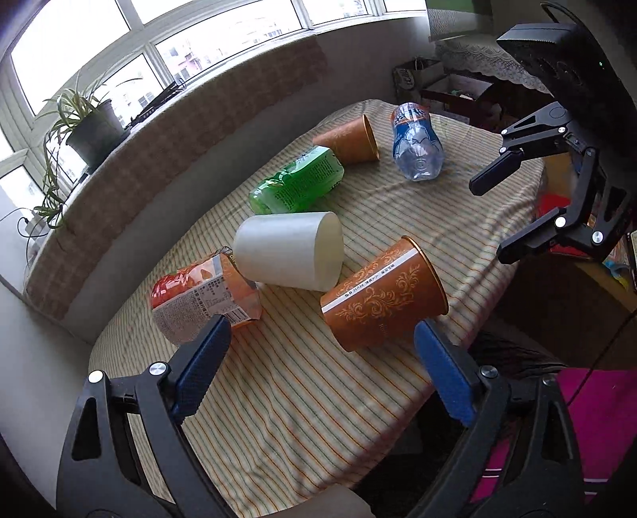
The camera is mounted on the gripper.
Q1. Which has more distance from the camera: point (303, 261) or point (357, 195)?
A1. point (357, 195)

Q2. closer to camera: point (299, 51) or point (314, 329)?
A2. point (314, 329)

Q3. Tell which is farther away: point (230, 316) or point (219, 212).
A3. point (219, 212)

